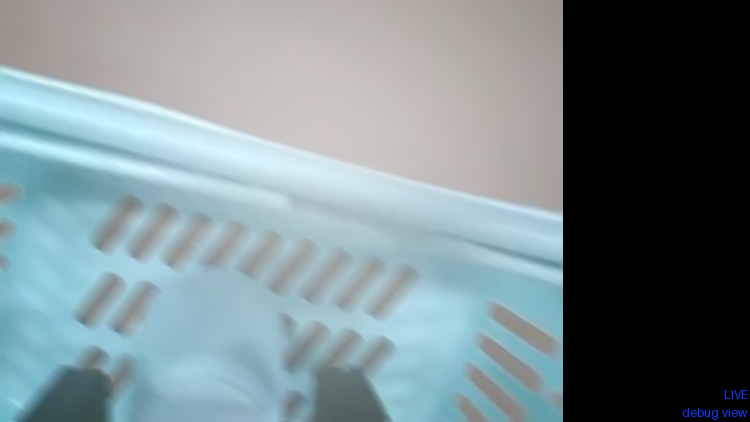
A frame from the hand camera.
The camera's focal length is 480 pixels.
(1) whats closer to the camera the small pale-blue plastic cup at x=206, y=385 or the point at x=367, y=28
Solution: The small pale-blue plastic cup at x=206, y=385
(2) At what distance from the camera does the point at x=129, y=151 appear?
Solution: About 8.7 cm
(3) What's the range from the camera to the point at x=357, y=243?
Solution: About 25.0 cm
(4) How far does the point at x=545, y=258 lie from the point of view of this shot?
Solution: About 10.0 cm
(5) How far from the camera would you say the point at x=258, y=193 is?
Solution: About 9.2 cm
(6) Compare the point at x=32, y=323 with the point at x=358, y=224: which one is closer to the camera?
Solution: The point at x=358, y=224
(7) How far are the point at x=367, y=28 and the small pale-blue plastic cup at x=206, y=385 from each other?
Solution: About 17.9 cm
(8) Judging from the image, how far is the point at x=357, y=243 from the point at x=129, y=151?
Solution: About 17.8 cm
